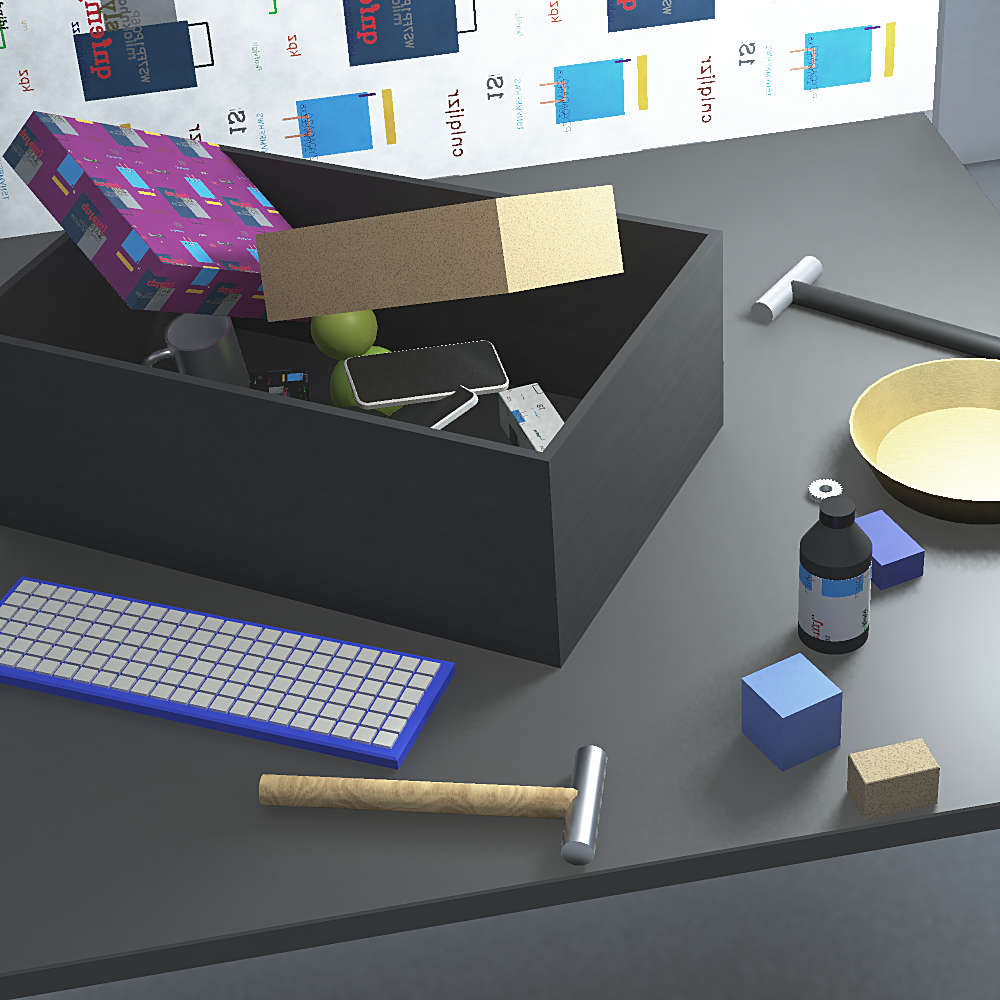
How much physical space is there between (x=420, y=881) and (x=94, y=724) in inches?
13.83

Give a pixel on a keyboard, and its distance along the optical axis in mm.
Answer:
(218, 672), 1978 mm

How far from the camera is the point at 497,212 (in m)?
1.943

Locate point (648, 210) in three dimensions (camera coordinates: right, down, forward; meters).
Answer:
(0.171, -0.334, 2.629)

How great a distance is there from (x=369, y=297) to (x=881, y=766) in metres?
0.618

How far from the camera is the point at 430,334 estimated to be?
2.353m

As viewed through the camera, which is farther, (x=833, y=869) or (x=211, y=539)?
(x=833, y=869)

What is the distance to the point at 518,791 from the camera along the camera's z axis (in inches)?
71.74

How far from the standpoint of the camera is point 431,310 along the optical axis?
2.334m

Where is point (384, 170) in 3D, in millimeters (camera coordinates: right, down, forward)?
(-137, -391, 2704)

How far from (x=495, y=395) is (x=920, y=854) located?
0.779m

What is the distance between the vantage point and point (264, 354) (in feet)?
7.940

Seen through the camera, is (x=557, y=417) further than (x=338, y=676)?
Yes

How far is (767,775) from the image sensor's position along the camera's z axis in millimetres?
1857

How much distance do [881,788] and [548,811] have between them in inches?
10.36

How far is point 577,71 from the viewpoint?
2674mm

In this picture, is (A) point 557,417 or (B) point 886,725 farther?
(A) point 557,417

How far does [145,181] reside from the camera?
7.030 feet
